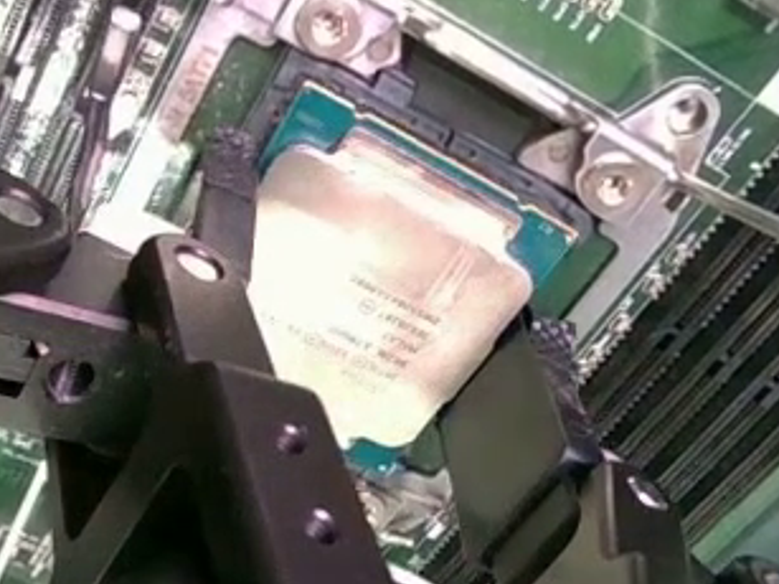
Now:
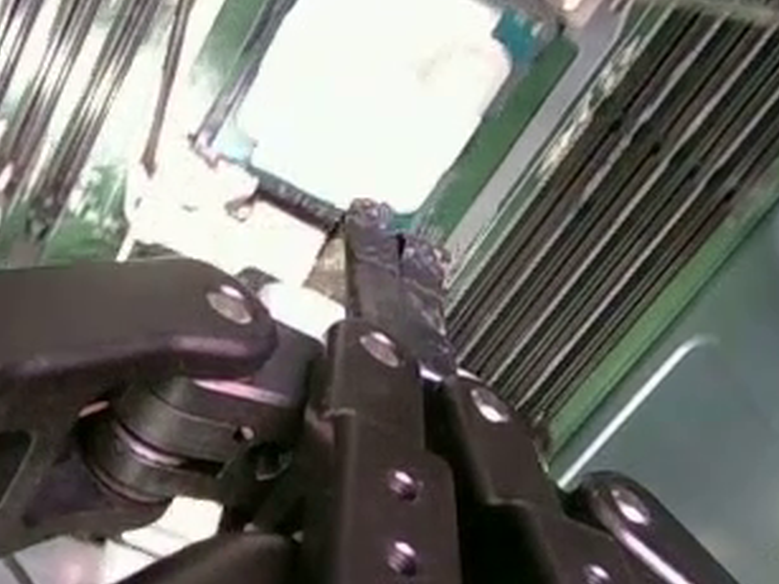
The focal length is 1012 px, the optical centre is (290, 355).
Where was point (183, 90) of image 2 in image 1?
hidden
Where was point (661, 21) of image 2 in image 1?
[726, 212]
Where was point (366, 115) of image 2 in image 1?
[341, 334]
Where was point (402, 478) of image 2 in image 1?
on the gripper
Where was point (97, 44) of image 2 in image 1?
out of view
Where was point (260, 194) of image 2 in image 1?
hidden
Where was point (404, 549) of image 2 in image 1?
on the gripper
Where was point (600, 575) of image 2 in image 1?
on the gripper
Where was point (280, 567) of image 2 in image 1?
on the gripper
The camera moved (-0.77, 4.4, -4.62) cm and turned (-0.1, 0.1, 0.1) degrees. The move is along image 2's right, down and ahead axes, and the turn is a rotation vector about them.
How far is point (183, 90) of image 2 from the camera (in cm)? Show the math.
In image 1: hidden, so can't triangulate
Depth ≈ 20.3 cm
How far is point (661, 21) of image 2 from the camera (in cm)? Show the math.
In image 1: (726, 212)
Lens distortion: small
Corrected for the turn = (726, 212) rotated by (0.1, -0.1, -0.1) degrees = (724, 210)
Shift in y = 210 - 21 = 189 px
Pixels from centre = 210 - 355 = -145 px
Depth = (focal length * move down - pixels from centre * move ahead) / shift = (1012 * 4.4 - (-145) * (-4.62)) / 189 = (4452.8 - 669.9) / 189 = 3782.9 / 189 = 20.0 cm
